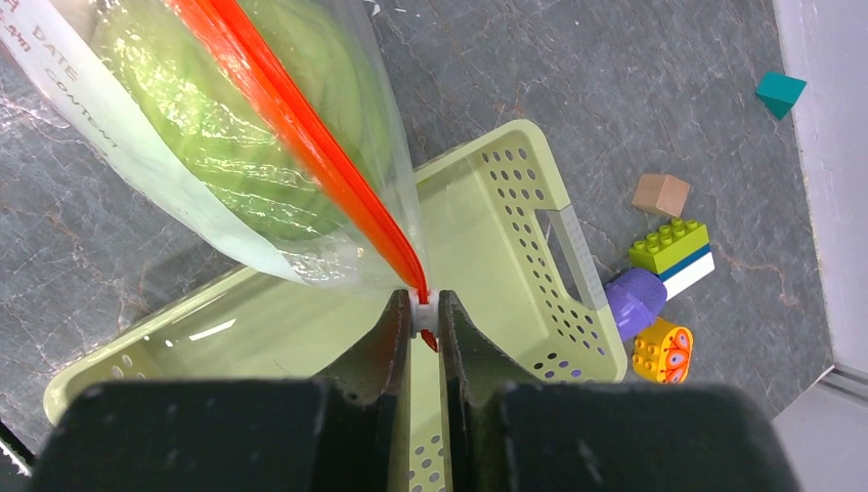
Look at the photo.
How far is the green cabbage laterally from where the fingertips are?

53 mm left or so.

Where does the wooden cube sit, left or right, with respect to the gripper?

From what I can see, right.

Would moving the gripper 420 mm in its pointing direction leave it still before the wooden cube? (yes/no)

no

